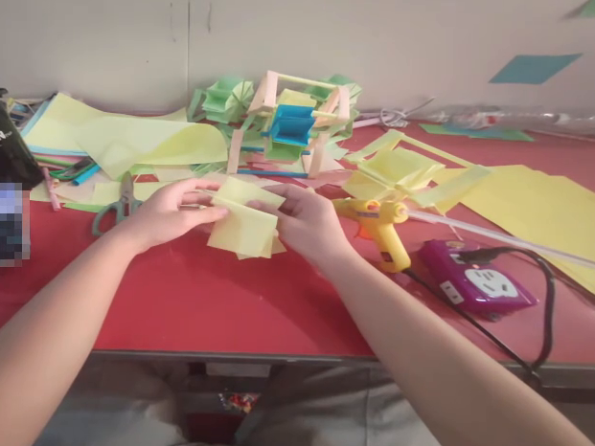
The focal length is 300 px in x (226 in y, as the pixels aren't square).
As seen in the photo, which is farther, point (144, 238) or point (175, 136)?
point (175, 136)

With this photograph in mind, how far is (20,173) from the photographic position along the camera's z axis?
0.326 m

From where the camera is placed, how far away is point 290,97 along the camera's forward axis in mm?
519

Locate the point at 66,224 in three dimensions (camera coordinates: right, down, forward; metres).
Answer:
(-0.296, 0.007, 0.328)

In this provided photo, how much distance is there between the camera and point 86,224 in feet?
1.110

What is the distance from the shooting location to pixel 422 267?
1.436ft

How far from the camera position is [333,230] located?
32.9 centimetres

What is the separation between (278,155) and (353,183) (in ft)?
0.398

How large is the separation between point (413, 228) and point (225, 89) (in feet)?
1.401

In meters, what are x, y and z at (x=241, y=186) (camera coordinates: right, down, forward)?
(-0.062, -0.056, 0.345)

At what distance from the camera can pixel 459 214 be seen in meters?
0.538

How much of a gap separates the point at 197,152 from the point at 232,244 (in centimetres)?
25.4

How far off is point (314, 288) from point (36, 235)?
1.125ft

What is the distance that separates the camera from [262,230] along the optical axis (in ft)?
1.044

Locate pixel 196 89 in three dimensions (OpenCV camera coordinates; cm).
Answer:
(-20.1, -37.6, 57.5)

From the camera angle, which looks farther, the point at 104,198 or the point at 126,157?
the point at 126,157

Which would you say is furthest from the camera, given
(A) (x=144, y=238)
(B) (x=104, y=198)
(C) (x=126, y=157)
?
(C) (x=126, y=157)

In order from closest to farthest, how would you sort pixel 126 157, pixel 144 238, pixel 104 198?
pixel 144 238, pixel 104 198, pixel 126 157

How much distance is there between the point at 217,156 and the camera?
1.578 feet

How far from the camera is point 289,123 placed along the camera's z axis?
42.7 centimetres

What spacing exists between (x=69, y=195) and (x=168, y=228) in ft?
0.754

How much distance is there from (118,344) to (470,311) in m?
0.357
